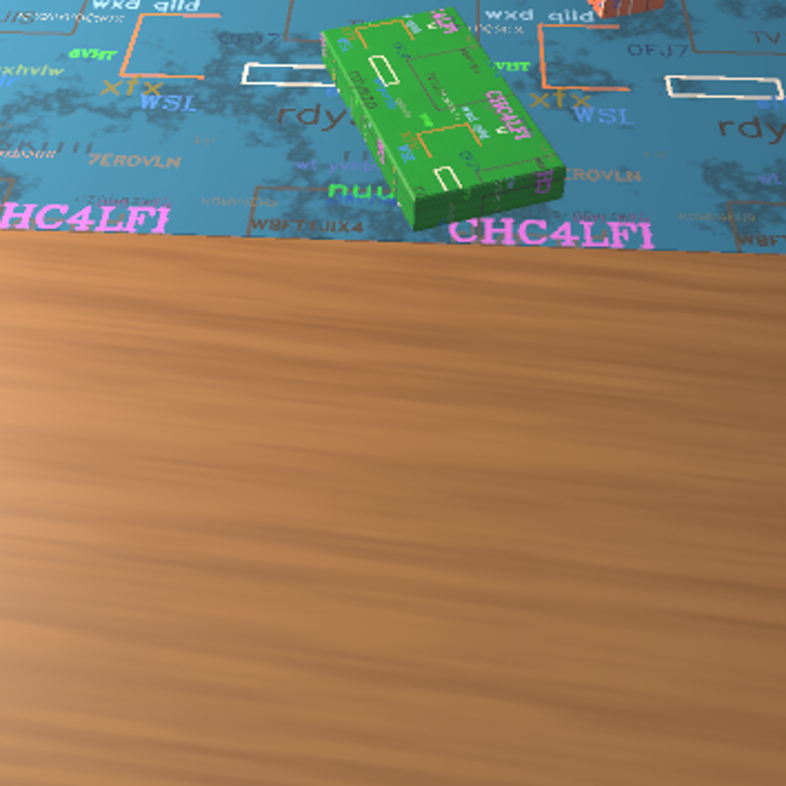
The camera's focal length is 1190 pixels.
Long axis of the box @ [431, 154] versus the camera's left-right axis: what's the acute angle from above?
71 deg
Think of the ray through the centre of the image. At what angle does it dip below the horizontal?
49 deg
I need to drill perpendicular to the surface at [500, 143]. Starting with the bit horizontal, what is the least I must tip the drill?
90 deg
